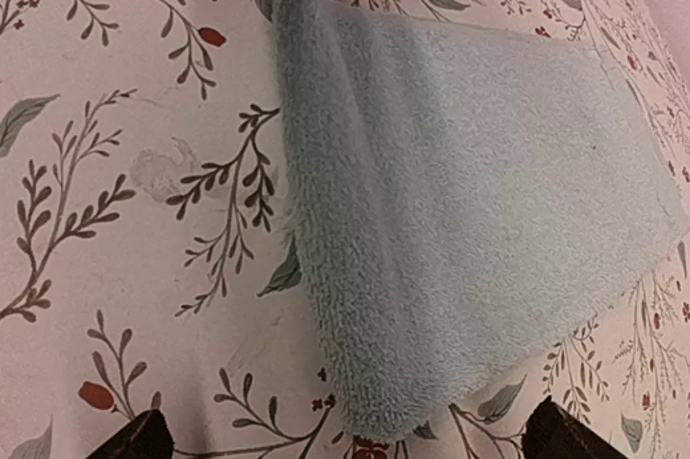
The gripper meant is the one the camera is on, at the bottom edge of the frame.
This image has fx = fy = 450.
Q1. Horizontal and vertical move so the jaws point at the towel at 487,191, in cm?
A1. 6.5 cm right, 0.8 cm up

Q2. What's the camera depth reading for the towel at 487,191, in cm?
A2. 19.8 cm

